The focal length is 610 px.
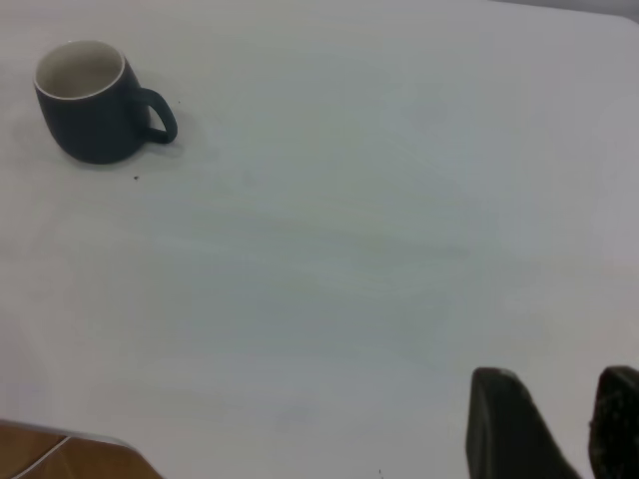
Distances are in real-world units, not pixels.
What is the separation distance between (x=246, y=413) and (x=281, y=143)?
0.265 meters

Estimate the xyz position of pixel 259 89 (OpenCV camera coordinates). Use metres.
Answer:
(-0.057, -0.162, 0.632)

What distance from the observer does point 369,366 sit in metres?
0.478

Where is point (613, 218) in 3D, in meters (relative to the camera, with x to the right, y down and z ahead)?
(0.268, -0.024, 0.549)

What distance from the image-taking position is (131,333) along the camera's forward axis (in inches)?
19.42

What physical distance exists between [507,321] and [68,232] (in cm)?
38.6

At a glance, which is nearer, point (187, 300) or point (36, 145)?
point (187, 300)

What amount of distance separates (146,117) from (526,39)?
415 millimetres

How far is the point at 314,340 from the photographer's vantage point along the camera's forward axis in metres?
0.489

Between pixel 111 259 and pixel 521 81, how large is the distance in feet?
1.461

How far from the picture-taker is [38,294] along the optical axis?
0.512m

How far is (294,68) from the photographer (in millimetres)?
648

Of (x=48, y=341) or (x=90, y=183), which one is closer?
(x=48, y=341)

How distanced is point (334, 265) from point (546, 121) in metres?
0.269

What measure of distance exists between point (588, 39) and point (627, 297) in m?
0.315

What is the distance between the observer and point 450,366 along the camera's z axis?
1.566 feet

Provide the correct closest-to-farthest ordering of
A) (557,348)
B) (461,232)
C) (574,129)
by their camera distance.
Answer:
(557,348), (461,232), (574,129)

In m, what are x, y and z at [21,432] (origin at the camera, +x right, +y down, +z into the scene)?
(-0.218, 0.140, 0.457)

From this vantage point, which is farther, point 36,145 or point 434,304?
point 36,145

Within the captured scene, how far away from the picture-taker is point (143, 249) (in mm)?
534

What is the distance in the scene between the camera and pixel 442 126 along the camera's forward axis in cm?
60.6

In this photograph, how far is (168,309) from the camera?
504mm

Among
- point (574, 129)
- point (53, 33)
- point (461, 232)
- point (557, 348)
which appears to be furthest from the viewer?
point (53, 33)
